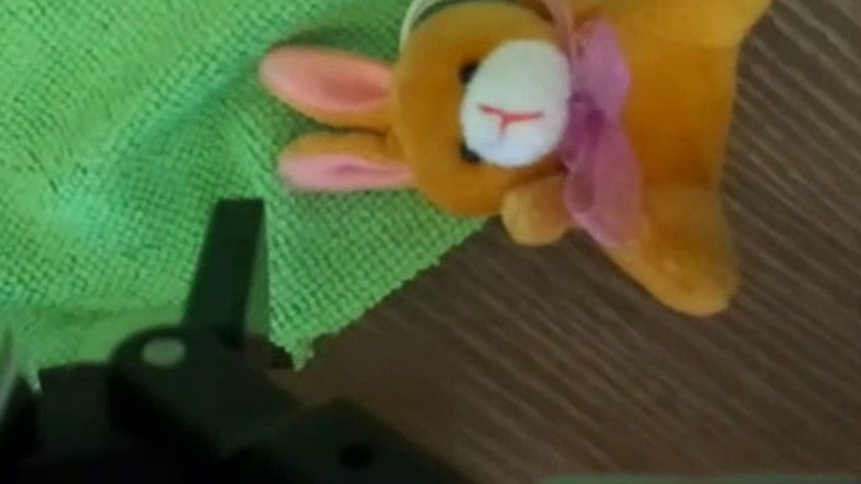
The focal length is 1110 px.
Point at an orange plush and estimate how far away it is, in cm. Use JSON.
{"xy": [543, 114], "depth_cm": 17.5}
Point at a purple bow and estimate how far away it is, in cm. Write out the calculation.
Position in the image: (598, 155)
Opposite edges: (585, 24), (609, 245)
Size in pixels = sqrt((609 - 585)**2 + (245 - 24)**2) = 222 px
Real size ~ 3.6 cm
Distance from the camera = focal length * real size / size in pixels = 1110 * 3.6 / 222 = 18.0 cm
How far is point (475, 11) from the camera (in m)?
0.185
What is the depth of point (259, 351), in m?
0.139
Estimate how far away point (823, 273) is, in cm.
21.5
